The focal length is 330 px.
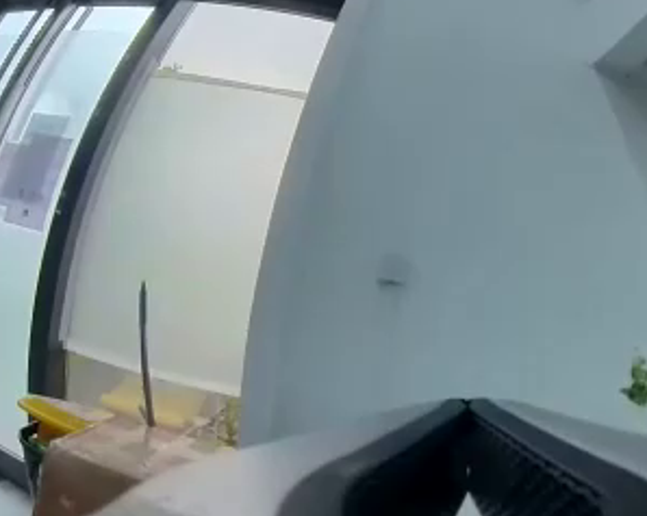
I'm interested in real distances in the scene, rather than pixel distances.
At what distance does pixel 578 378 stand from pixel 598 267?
407mm

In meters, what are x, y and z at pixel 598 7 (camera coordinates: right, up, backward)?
(1.206, 1.259, -0.924)

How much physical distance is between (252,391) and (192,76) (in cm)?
140.7

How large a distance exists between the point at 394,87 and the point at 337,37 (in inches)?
11.72

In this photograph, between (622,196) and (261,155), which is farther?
(261,155)

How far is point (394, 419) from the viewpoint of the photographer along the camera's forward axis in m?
0.097

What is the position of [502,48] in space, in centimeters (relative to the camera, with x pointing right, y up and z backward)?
(66.4, 87.4, -103.3)

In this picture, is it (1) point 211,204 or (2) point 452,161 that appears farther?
(1) point 211,204

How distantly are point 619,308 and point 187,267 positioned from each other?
1.638 meters

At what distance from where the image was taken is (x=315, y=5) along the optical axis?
1474 millimetres

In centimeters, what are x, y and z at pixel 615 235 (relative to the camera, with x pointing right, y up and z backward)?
(105.5, 7.0, -87.4)

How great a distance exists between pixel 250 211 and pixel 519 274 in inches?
40.37

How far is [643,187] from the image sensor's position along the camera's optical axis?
0.888 m

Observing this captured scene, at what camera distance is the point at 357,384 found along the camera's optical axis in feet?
2.949

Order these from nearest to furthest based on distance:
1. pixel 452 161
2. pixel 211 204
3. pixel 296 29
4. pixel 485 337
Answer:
pixel 485 337
pixel 452 161
pixel 211 204
pixel 296 29

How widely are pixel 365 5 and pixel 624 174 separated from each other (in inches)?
50.62

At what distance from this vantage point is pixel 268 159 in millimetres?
1381

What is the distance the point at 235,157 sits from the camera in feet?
4.598

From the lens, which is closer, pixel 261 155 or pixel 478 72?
pixel 478 72

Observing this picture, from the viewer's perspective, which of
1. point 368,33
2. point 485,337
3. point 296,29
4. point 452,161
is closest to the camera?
point 485,337

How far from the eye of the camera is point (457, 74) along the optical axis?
3.359 ft

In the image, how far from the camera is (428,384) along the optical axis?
0.878m

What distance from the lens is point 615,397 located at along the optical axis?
0.785m
